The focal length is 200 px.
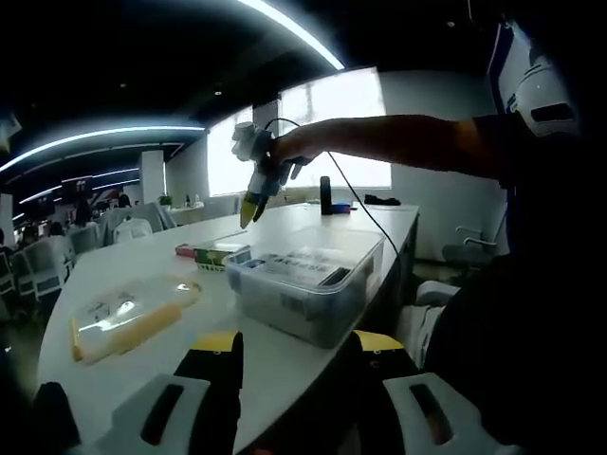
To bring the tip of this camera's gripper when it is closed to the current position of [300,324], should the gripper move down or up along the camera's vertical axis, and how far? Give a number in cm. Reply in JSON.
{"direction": "down", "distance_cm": 3.4}

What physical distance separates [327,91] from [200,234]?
9.102 feet

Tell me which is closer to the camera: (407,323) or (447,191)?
(407,323)

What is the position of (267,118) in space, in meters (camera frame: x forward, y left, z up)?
(2.944, 0.567, 2.066)

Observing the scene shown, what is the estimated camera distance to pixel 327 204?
1121mm

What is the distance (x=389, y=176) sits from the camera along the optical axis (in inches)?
88.45

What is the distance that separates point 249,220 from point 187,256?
278mm

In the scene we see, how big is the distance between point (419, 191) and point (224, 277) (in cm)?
239.9

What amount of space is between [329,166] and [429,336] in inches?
107.37

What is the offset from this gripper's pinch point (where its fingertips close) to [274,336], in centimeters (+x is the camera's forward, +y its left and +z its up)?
(7.8, 2.7, -5.5)

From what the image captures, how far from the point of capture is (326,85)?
2.300 m

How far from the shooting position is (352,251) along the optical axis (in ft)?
0.949

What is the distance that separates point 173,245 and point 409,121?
76.3cm

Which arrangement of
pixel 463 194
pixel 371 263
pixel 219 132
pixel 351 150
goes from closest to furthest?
1. pixel 371 263
2. pixel 351 150
3. pixel 463 194
4. pixel 219 132

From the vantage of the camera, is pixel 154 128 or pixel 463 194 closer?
pixel 463 194

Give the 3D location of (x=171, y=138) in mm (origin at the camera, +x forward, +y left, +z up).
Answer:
(4073, 3508, 2735)

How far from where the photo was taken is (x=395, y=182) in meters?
2.204

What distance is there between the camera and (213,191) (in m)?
4.247

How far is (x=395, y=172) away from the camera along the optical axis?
7.120ft

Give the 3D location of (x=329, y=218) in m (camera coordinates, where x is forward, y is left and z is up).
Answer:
(0.994, -0.141, 0.108)

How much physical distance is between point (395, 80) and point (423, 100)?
0.460 m

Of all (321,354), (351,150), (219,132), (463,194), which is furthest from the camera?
(219,132)

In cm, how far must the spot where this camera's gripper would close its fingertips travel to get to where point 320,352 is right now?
8.2

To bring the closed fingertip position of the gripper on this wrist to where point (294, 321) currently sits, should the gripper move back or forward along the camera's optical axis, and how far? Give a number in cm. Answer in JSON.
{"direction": "forward", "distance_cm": 6.8}

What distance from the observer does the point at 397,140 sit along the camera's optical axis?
263 mm

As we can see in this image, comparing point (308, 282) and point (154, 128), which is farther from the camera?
point (154, 128)

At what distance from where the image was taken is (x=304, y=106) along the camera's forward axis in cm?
259.4
